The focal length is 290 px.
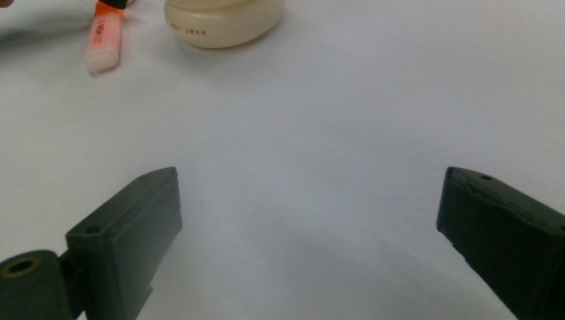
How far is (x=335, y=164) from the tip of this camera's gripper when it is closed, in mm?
45

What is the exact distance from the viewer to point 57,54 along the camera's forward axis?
26.4 centimetres

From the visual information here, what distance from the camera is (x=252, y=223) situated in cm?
13.8

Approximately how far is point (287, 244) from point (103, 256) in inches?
3.28

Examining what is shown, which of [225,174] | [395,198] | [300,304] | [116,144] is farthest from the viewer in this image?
[116,144]

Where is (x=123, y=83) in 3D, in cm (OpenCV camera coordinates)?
(-12.2, -6.0, 22.2)

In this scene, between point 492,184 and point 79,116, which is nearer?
point 492,184

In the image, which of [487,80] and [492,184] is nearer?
[492,184]

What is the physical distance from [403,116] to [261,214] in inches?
3.89

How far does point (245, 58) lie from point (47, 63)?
185 millimetres

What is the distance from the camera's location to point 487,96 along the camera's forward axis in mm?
169

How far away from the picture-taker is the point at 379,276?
117mm

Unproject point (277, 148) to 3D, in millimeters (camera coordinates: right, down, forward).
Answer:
(-2, -7, 164)

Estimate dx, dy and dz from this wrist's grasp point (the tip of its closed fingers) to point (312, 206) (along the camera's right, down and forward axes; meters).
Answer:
(0.006, 0.014, 0.028)

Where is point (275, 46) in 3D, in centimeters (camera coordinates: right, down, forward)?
(-0.5, -9.0, 22.8)

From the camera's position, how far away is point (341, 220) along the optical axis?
0.439ft

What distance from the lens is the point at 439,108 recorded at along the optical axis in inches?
6.60

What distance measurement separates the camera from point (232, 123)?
181mm

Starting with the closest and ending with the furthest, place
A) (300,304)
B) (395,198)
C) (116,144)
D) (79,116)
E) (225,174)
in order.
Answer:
1. (300,304)
2. (395,198)
3. (225,174)
4. (116,144)
5. (79,116)

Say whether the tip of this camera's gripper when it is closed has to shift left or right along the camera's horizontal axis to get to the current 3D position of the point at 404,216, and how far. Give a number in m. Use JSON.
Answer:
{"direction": "right", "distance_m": 0.047}

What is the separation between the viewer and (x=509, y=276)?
68 mm

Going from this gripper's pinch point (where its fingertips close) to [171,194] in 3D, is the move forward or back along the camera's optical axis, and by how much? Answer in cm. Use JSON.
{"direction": "back", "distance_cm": 2.3}

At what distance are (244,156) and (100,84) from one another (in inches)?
5.81

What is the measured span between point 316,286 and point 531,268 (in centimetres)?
7.4

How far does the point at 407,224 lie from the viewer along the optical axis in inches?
5.06

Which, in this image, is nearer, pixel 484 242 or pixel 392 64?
pixel 484 242

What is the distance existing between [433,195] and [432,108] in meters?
0.060
